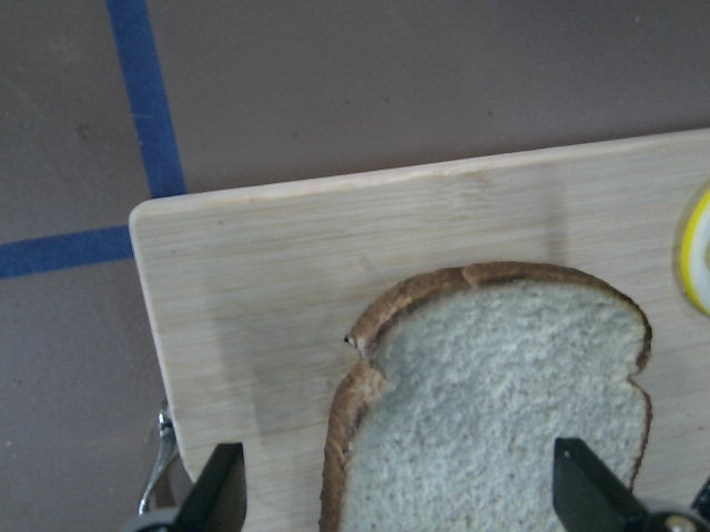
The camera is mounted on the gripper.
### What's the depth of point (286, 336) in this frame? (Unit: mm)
Around 132 mm.

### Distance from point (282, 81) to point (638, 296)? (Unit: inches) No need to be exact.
Around 5 in.

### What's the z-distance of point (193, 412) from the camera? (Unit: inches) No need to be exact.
Around 5 in.

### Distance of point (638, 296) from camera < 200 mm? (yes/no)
Yes.

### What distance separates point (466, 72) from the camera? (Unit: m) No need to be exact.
Around 0.14 m.

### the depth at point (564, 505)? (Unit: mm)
Around 138 mm.

